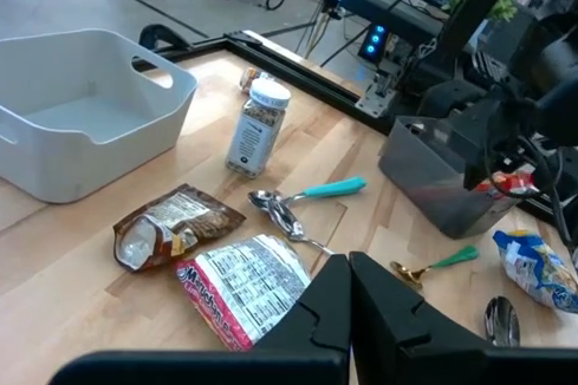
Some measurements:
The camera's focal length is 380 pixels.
[request] How long is a straight line from the fingertips to the small bottle (m)? Return JSON.
[reply] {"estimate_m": 0.33}
[request] How long is a straight line from the fingertips to the white bin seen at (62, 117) (m)? Return JSON.
[reply] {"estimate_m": 0.43}
[request] How long is a straight line from the fingertips to the brown packet seen at (184, 220) (m)? Return JSON.
[reply] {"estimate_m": 0.27}
